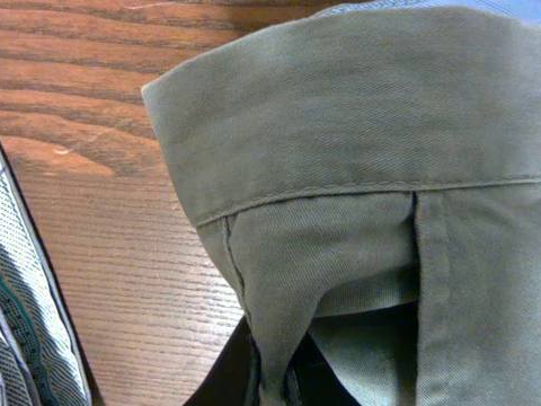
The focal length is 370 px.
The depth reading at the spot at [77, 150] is 0.165 m.
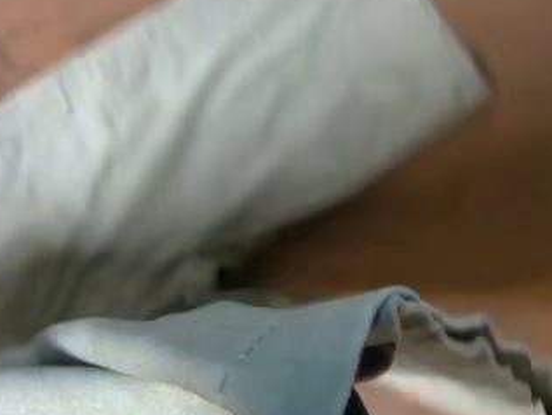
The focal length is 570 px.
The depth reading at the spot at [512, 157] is 0.371 m.
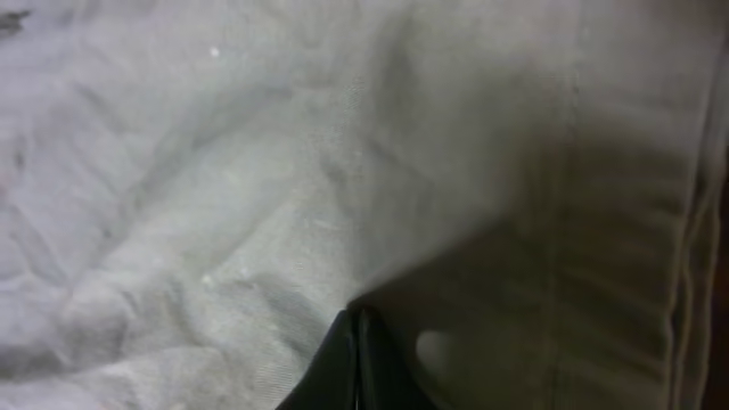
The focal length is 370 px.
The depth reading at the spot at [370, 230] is 0.111 m.
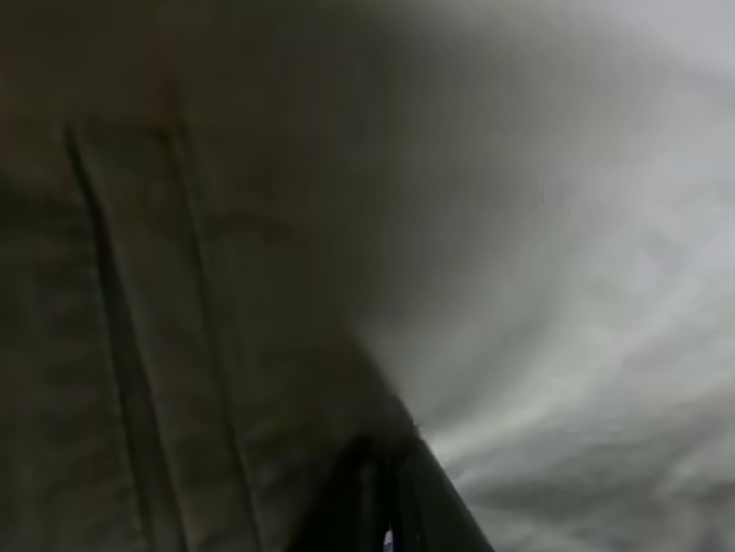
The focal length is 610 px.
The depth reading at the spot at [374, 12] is 0.084 m.
